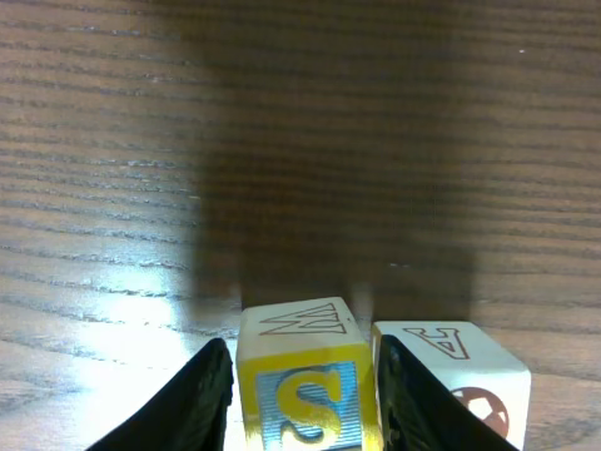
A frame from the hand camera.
Question: More than 69mm between the camera and the surface at <162, 100>? Format: JSON
Answer: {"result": true}

Question: The surface at <162, 100> and the surface at <317, 263>: distance? Measure in mm. Format: JSON
Answer: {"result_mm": 61}

Question: In terms of distance from the camera, does the surface at <437, 139> exceed the surface at <396, 340>? Format: JSON
Answer: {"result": true}

Question: From this vantage point, how far off is the surface at <317, 263>? Measure in mm. Format: JSON
Answer: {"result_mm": 116}

Question: Depth reading at the surface at <135, 261>? Measure in mm. Format: JSON
Answer: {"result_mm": 112}

Question: How far back from the lens is the surface at <339, 138>? Measure in mm. Format: JSON
Answer: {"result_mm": 112}

Question: What's the camera depth reading for the surface at <575, 371>? Measure in mm. Format: JSON
Answer: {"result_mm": 129}

Question: How far are the surface at <339, 138> and the surface at <135, 261> from each other? Measure in mm. Format: JSON
Answer: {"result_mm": 66}

